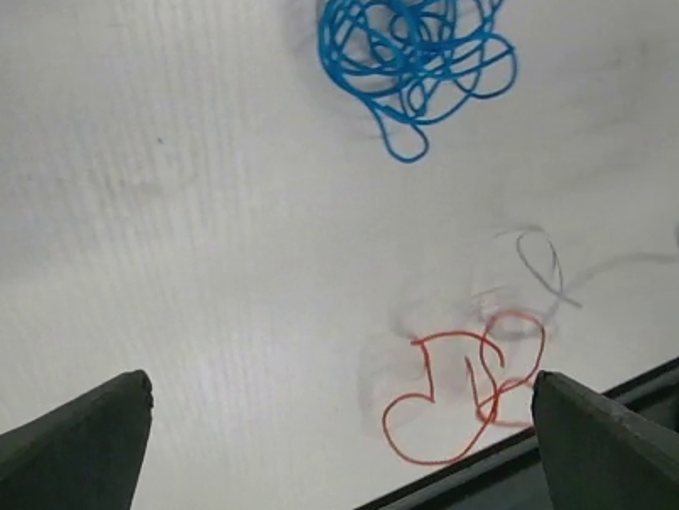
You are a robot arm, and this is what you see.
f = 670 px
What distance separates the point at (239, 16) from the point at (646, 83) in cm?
21.6

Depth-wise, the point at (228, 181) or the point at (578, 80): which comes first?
point at (228, 181)

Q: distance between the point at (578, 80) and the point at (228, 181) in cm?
17.2

